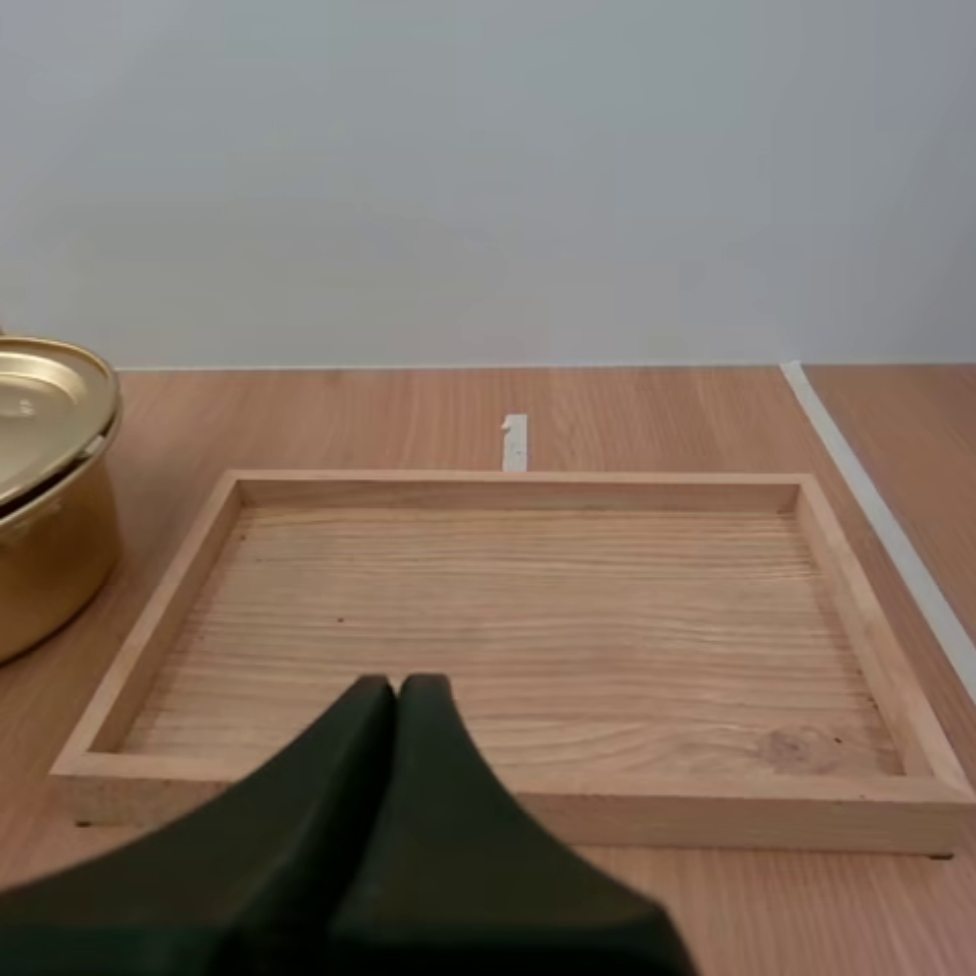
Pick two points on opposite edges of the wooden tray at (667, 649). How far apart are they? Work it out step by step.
Physical size: about 25.8 cm
Edges: (126, 644), (907, 665)
Apparent size = sqrt((907 - 126)^2 + (665 - 644)^2) = 781 px
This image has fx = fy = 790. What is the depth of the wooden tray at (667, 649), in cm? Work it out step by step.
Distance = focal length * physical size / apparent size = 790 * 25.8 / 781 = 26.1 cm
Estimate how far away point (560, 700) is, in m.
0.263
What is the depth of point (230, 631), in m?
0.293
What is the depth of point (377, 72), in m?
0.389
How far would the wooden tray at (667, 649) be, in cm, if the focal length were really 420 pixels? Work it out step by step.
Distance = focal length * physical size / apparent size = 420 * 25.8 / 781 = 13.9 cm
